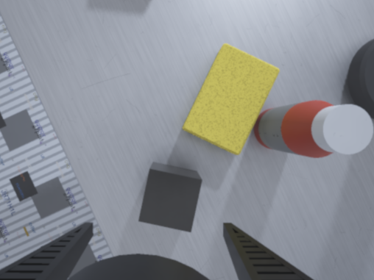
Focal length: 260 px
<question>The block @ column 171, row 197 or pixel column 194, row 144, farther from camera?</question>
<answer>Pixel column 194, row 144.</answer>
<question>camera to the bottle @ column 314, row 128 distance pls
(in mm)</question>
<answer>172 mm.</answer>
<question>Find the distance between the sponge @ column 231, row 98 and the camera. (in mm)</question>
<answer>243 mm.</answer>
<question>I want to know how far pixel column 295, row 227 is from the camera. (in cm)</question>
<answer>28 cm.</answer>
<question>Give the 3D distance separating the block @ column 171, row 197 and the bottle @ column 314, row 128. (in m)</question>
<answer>0.12 m.</answer>
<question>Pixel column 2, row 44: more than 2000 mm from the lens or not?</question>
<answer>No.</answer>
